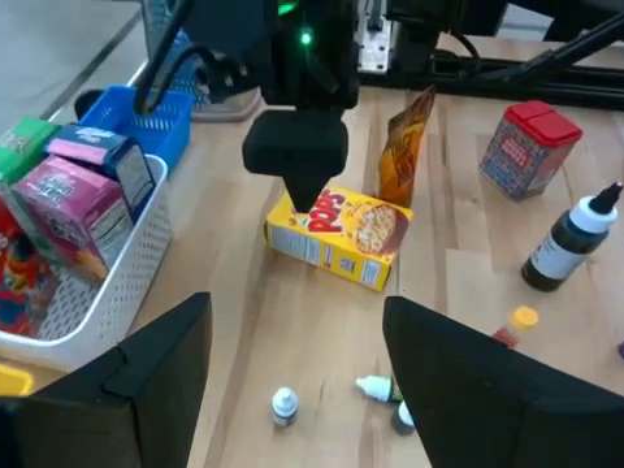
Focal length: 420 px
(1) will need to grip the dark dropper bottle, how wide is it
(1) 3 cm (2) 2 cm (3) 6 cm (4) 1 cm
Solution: 1
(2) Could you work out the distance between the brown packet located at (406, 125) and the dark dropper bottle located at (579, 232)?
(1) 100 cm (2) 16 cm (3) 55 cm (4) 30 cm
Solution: 2
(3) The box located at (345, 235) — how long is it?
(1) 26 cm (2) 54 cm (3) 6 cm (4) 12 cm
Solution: 4
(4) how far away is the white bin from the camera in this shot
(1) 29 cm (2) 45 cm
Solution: 1
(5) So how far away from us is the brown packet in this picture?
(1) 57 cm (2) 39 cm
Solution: 2
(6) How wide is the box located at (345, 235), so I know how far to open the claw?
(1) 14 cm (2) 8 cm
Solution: 2
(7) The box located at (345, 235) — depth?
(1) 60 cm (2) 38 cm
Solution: 2
